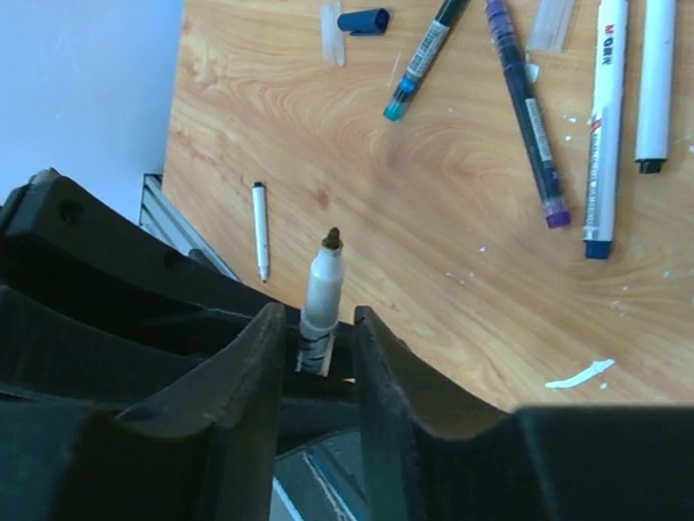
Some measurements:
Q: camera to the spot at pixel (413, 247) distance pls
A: 30.3 centimetres
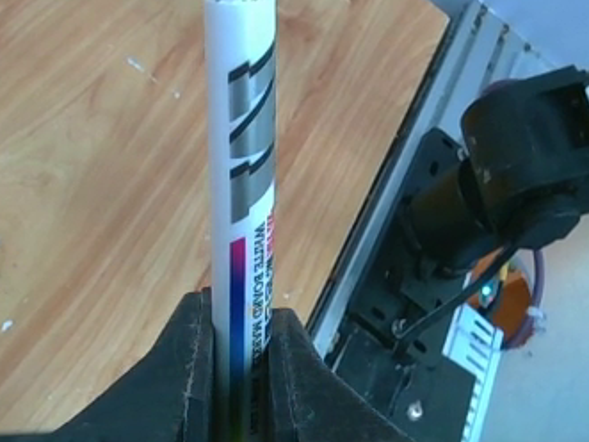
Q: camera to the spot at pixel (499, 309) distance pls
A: 51.7 centimetres
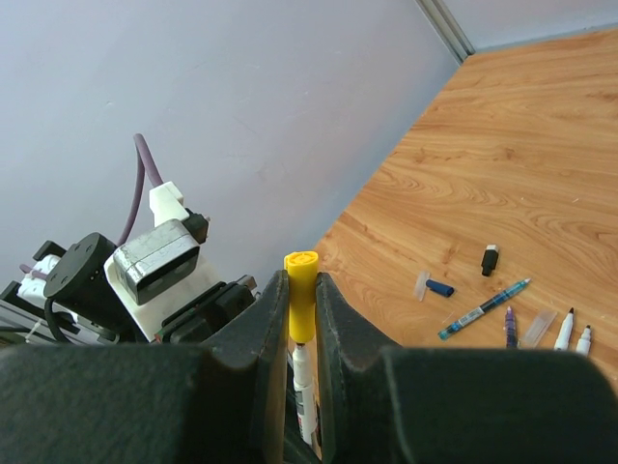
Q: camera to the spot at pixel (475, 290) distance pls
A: 46.0 centimetres
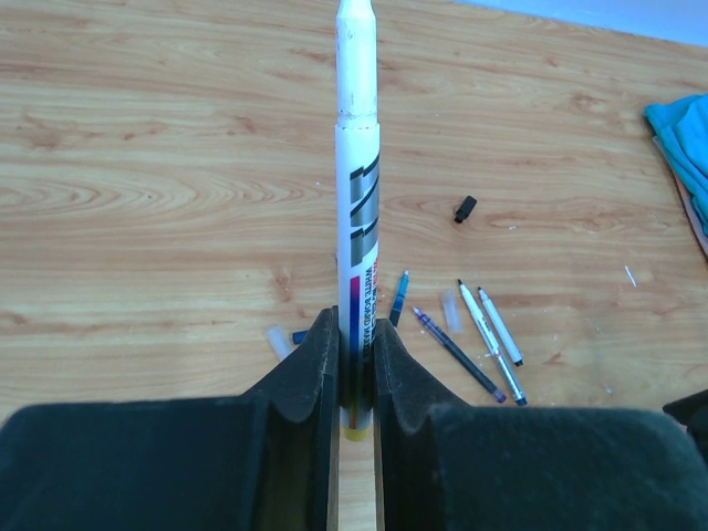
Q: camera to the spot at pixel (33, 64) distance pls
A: 41.9 centimetres
